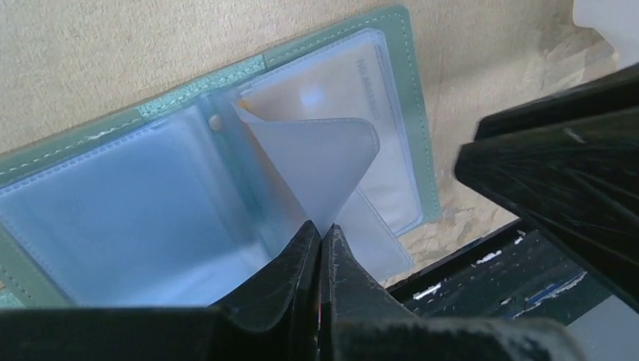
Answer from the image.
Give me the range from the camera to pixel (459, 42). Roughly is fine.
It's 17 centimeters away.
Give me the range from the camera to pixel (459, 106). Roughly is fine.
It's 19 centimeters away.
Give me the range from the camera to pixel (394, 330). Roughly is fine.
It's 3 centimeters away.
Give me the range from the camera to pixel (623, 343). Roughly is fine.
It's 38 centimeters away.
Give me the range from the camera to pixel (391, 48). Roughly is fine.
It's 16 centimeters away.
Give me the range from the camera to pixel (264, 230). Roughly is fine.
It's 17 centimeters away.
